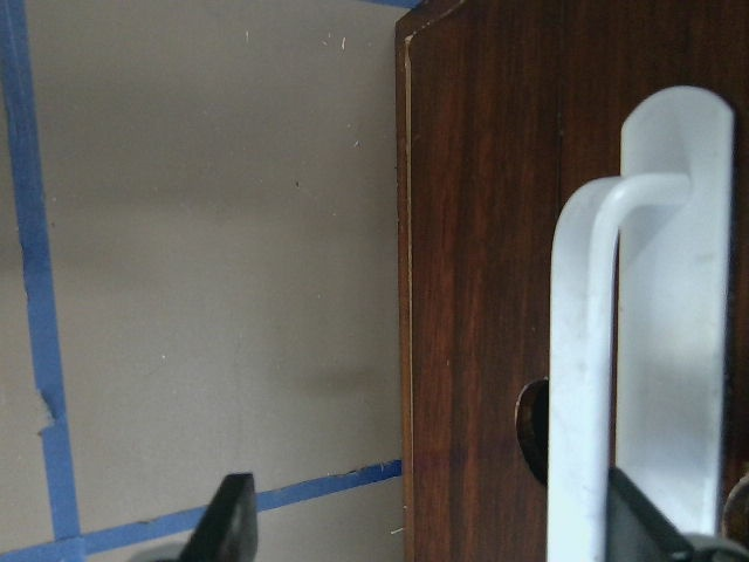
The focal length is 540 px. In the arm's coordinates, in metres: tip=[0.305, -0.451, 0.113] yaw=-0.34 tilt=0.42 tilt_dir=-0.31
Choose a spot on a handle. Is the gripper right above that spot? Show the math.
Handle: pixel (664, 210)
Spot straight below the gripper: (305, 383)
Gap right in the picture ≈ 0.047 m
Gap up in the picture ≈ 0.078 m
Picture right, in the arm's axes = (cos(yaw), sin(yaw)) = (cos(-0.34), sin(-0.34)) = (0.943, -0.333)
Picture up, in the arm's axes = (-sin(yaw), cos(yaw)) = (0.333, 0.943)
Move = gap right × picture right + gap up × picture up = 0.047 × (0.943, -0.333) + 0.078 × (0.333, 0.943) = (0.070, 0.058) m
New position = tip + move = (0.305, -0.451) + (0.070, 0.058) = (0.375, -0.393) m
Length of the move = √(0.070² + 0.058²) = 0.091 m
Lined up (within 0.02 m)? 0.091 ≥ 0.02, so no
